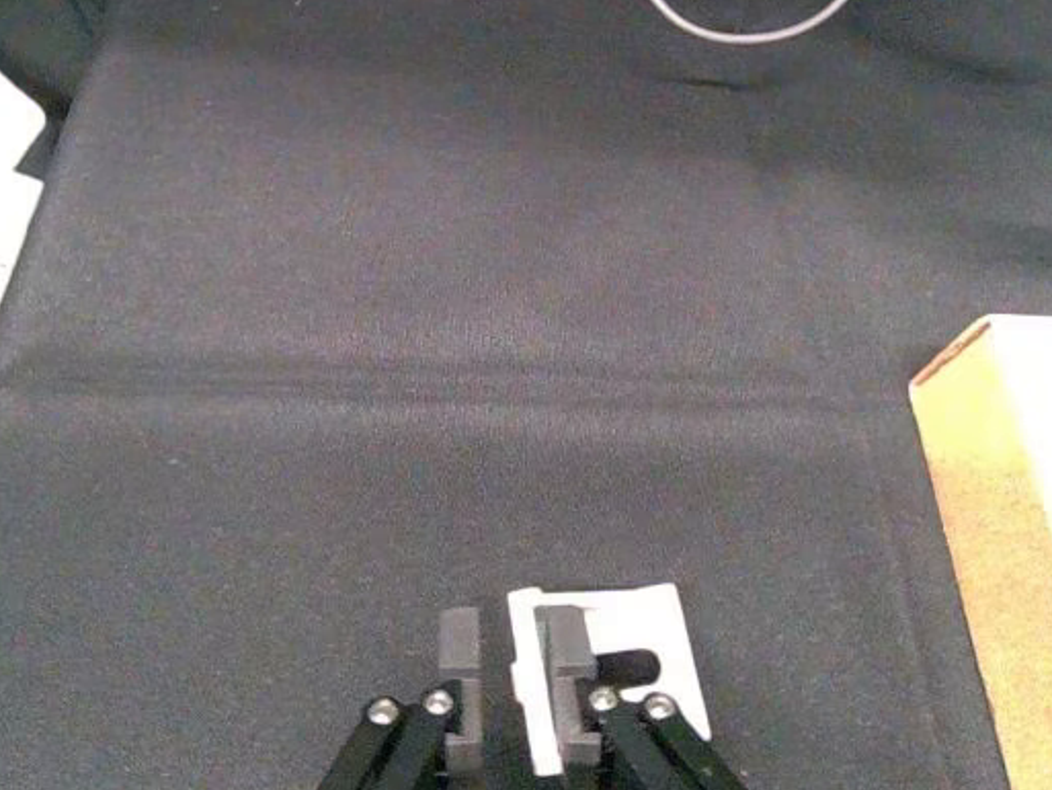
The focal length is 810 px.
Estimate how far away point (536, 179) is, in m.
0.272
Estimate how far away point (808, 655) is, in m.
0.203
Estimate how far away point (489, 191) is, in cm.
26.9
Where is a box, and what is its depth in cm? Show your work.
Pixel: (1028, 534)
Edges: (1008, 317), (1008, 776)
Apparent size = 776 - 317 = 459 px
True size ~ 11.3 cm
Distance = focal length * true size / apparent size = 810 * 11.3 / 459 = 19.9 cm
